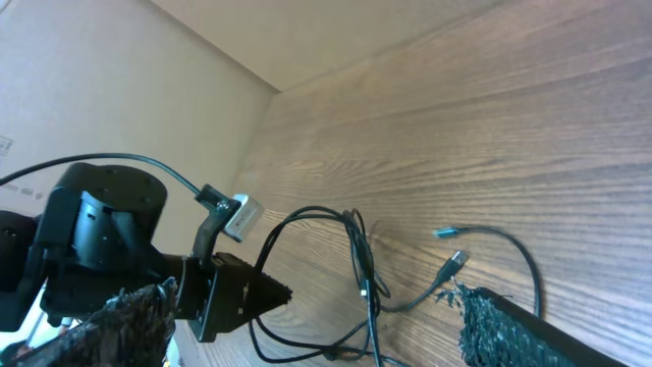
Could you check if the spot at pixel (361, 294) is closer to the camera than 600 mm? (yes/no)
yes
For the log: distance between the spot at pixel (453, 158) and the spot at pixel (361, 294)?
around 216 mm
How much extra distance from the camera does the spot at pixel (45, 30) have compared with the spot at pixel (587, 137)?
around 489 mm
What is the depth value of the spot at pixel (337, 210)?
around 578 mm
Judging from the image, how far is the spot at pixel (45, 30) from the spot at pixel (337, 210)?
around 854 mm
